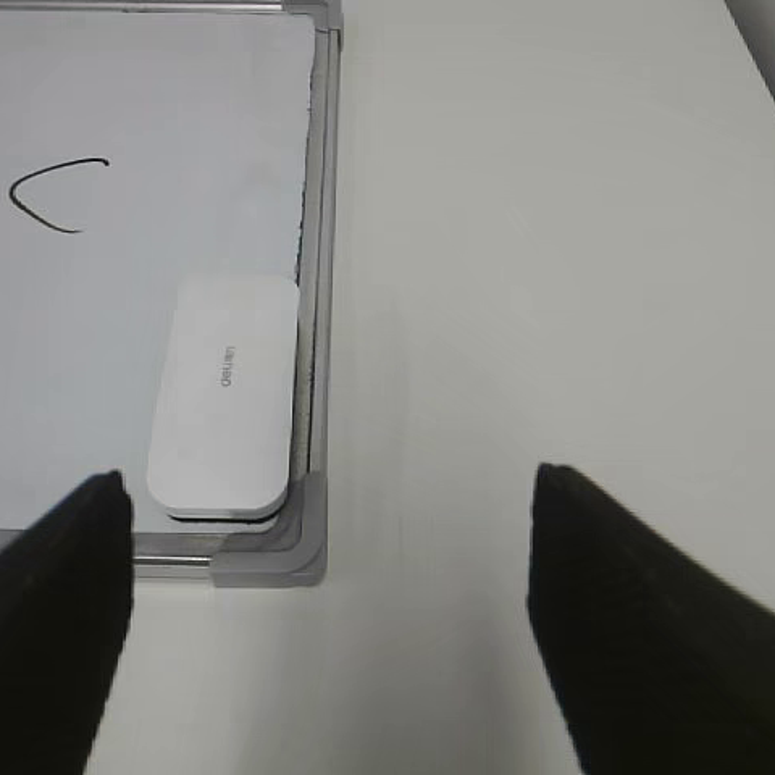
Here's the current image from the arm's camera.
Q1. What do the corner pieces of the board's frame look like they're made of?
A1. Grey plastic

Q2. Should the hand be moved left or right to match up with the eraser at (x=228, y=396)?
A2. left

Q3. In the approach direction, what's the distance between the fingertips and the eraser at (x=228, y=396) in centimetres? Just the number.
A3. 22.1

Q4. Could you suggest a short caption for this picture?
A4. Whiteboard and eraser on a pale table

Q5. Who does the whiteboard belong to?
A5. The photo doesn't show who owns it, so I can't tell.

